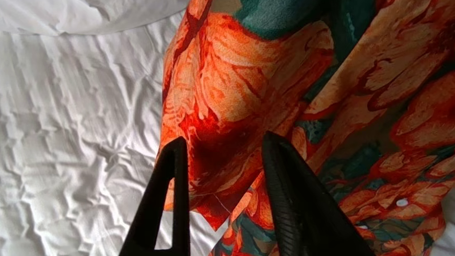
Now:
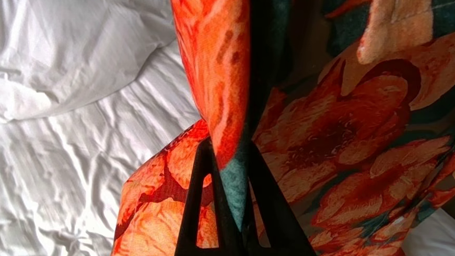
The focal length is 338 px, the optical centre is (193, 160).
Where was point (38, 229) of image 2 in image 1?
[81, 139]
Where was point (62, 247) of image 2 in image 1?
[102, 158]
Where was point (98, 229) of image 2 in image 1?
[137, 147]
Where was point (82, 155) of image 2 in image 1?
[127, 76]
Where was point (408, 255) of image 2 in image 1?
[444, 213]
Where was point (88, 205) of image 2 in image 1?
[129, 124]
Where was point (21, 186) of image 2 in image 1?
[68, 98]
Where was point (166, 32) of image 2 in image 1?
out of view
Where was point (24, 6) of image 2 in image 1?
out of view
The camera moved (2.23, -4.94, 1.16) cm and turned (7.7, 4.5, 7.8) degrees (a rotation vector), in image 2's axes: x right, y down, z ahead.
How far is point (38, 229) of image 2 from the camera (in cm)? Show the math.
Same point in image 1: (81, 139)
Lens distortion: small
Without the rotation = (81, 139) rotated by (-7.7, -4.5, -7.8) degrees = (51, 202)
Shift in y = 202 - 229 = -27 px
Pixels from centre = 202 - 160 = 42 px
Depth = (focal length × move down - pixels from centre × move ahead) / shift = (338 × (-4.94) - 42 × 1.16) / (-27) = (-1669.72 - 48.72) / (-27) = -1718.44 / (-27) = 63.6 cm
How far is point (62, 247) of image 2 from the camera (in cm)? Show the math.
Same point in image 1: (102, 158)
Lens distortion: small
Without the rotation = (102, 158) rotated by (-7.7, -4.5, -7.8) degrees = (75, 219)
Shift in y = 219 - 247 = -28 px
Pixels from centre = 219 - 160 = 59 px
Depth = (focal length × move down - pixels from centre × move ahead) / shift = (338 × (-4.94) - 59 × 1.16) / (-28) = (-1669.72 - 68.44) / (-28) = -1738.16 / (-28) = 62.1 cm
